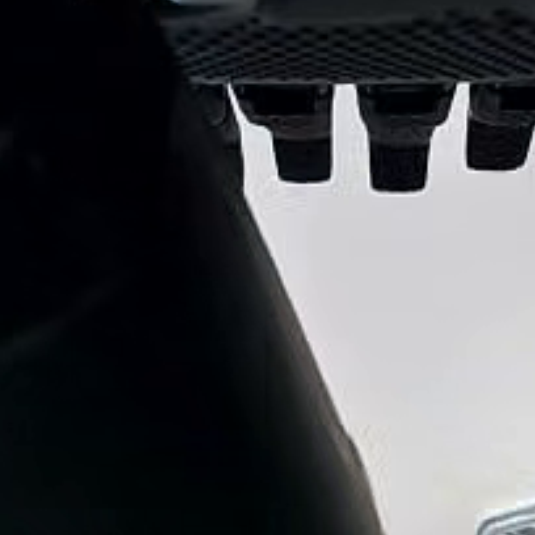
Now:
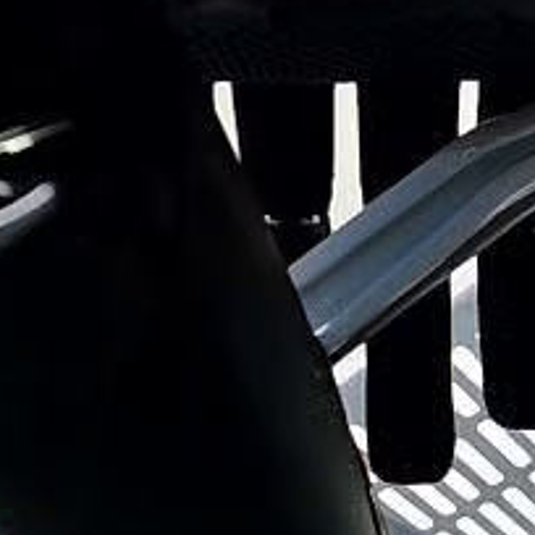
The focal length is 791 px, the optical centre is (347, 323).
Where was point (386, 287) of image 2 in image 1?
moved
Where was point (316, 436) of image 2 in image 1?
on the gripper
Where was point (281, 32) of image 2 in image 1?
on the gripper
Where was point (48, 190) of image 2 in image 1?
moved
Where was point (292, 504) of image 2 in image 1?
on the gripper
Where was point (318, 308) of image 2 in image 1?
moved
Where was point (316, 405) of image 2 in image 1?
on the gripper
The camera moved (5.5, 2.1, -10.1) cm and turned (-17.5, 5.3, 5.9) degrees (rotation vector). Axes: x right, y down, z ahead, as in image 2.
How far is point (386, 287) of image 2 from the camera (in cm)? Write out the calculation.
Same point in image 1: it moved, so can't triangulate
Depth by eye ≈ 8.2 cm
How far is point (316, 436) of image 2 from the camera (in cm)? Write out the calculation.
Same point in image 1: it moves with the camera, so can't triangulate
Depth by eye ≈ 6.5 cm
